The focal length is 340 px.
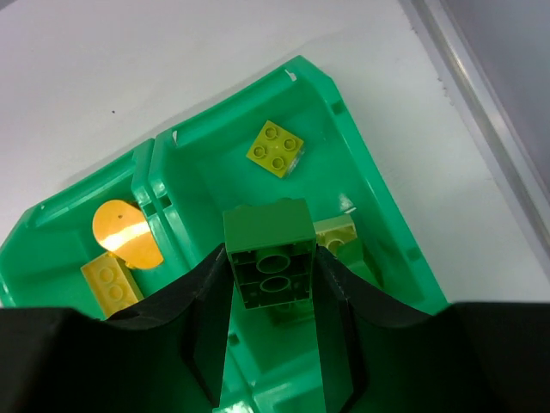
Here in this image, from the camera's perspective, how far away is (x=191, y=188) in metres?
0.228

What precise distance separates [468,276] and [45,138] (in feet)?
1.187

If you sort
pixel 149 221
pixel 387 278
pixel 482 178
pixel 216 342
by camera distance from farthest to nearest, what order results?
pixel 482 178 > pixel 387 278 > pixel 149 221 > pixel 216 342

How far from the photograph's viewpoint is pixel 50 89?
29.0 cm

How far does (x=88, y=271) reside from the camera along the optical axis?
0.270 m

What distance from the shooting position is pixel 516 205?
0.813ft

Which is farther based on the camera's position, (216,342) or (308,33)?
(308,33)

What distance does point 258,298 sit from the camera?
0.153m

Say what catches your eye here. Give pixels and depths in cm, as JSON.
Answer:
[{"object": "dark green lego", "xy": [270, 250], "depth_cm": 12.9}]

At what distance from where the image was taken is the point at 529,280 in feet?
0.799

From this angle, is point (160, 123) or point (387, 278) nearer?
point (387, 278)

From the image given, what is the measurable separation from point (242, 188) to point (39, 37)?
22.5 centimetres

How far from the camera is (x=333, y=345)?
0.087 meters

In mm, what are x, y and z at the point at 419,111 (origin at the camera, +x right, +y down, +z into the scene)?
(111, -70, 252)

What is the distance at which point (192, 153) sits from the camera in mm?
242

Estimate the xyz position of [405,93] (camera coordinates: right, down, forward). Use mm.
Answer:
(100, -84, 254)

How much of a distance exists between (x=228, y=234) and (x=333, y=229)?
0.112m

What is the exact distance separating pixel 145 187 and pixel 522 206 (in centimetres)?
26.5
